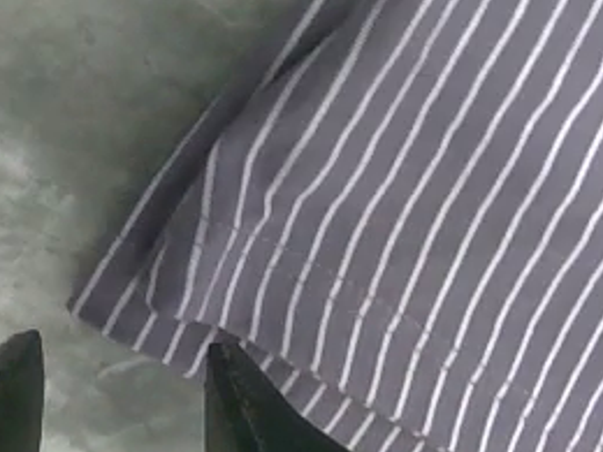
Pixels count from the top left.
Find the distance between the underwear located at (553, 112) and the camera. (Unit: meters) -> About 0.169 m
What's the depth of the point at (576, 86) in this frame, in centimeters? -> About 16.8 cm
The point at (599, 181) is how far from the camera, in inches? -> About 6.9 in
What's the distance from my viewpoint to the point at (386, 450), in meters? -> About 0.195 m
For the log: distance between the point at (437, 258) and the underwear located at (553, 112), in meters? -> About 0.033 m
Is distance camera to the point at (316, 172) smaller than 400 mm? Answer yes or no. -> Yes
